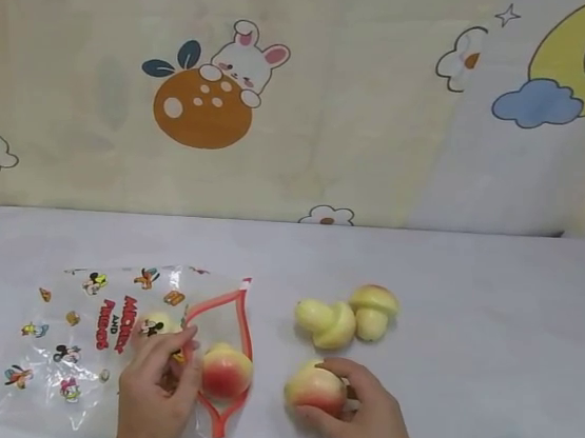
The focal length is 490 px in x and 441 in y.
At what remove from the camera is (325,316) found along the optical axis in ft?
2.00

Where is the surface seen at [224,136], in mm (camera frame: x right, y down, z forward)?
(-94, -127, 671)

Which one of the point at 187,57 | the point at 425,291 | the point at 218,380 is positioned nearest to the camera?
the point at 218,380

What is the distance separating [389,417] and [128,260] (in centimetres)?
41.9

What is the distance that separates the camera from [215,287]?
589 mm

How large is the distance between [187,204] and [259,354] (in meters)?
0.31

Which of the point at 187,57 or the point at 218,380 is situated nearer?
the point at 218,380

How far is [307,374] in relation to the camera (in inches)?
21.55

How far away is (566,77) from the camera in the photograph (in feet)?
2.11

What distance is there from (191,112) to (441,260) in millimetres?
443

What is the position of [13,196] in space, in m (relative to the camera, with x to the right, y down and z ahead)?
(-0.452, -0.042, 0.749)

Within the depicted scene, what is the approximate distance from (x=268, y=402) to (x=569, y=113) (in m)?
0.56

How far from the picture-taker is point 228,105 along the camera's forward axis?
0.63 m

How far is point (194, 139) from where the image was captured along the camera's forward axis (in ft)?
2.23

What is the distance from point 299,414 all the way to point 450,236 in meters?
0.47

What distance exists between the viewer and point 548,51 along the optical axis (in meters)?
0.62

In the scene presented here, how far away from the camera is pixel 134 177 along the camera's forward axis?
28.91 inches

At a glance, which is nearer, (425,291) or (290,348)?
(290,348)

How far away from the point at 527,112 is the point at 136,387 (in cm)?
60.5

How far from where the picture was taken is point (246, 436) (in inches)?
21.16

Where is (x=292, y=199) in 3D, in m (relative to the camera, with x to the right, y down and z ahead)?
(-0.002, -0.035, 0.778)

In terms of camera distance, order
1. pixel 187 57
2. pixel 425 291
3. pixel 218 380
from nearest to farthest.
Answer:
pixel 218 380 < pixel 187 57 < pixel 425 291
